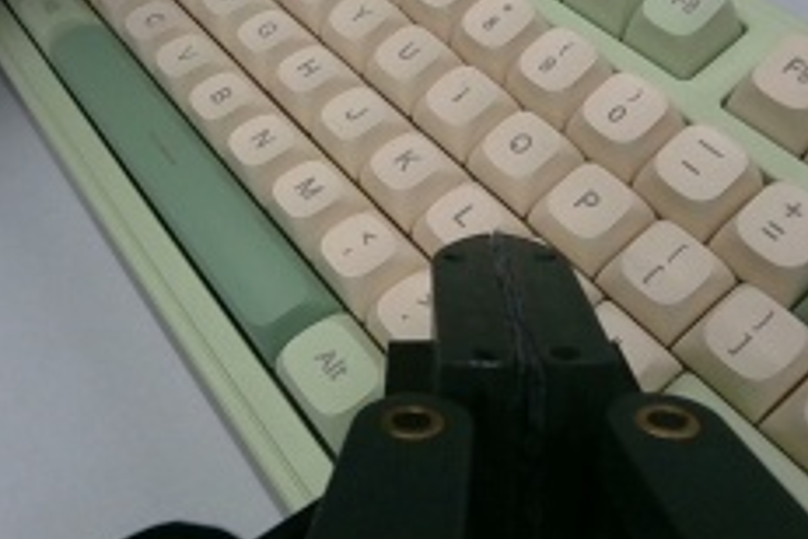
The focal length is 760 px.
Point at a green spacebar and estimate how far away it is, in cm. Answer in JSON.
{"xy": [260, 274], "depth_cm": 15.1}
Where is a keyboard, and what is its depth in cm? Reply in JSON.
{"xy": [428, 64], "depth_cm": 16.9}
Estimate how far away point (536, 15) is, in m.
0.166
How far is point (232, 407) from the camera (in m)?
0.143
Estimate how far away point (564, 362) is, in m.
0.069
